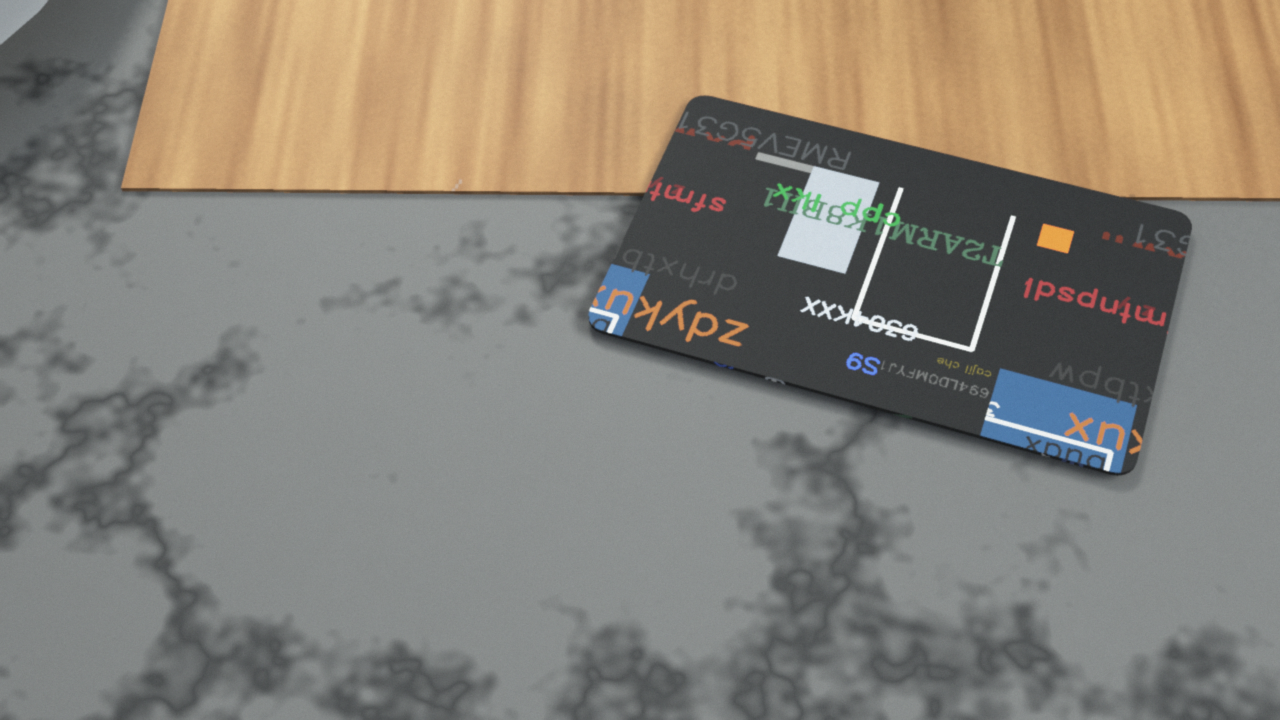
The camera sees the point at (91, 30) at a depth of 33.3 cm.
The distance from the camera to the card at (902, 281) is 29.4 cm.
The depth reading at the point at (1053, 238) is 29.9 cm.
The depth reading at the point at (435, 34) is 33.0 cm.
